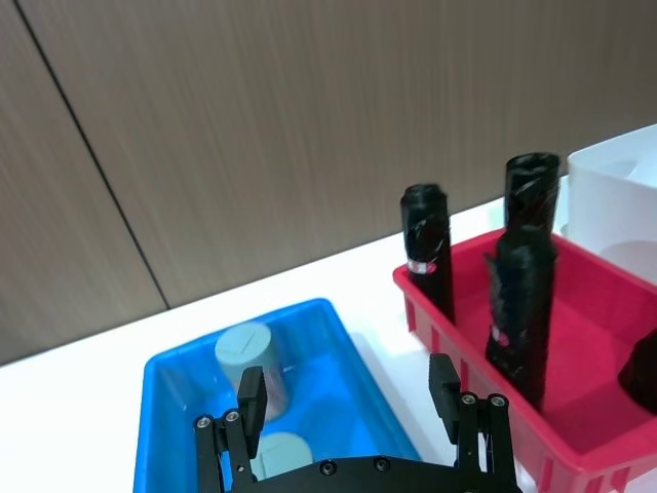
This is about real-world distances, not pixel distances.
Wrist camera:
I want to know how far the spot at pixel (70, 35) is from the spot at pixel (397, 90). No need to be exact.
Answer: 36 centimeters
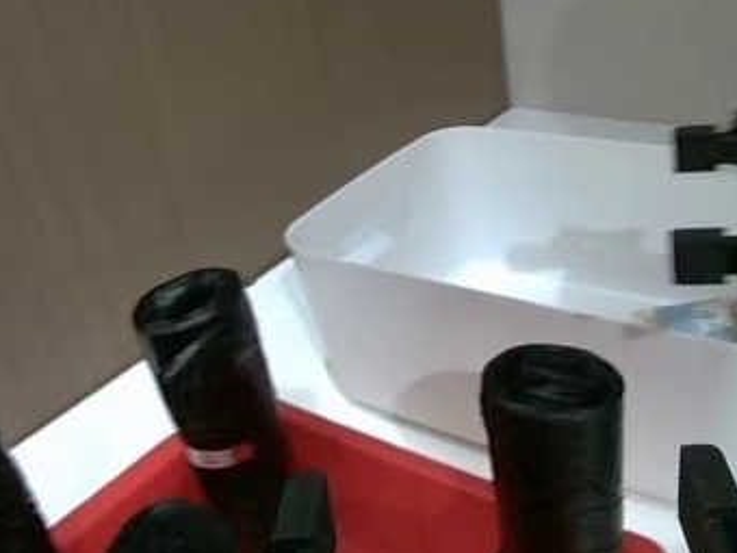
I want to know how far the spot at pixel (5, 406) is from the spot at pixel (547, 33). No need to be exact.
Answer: 61 centimeters
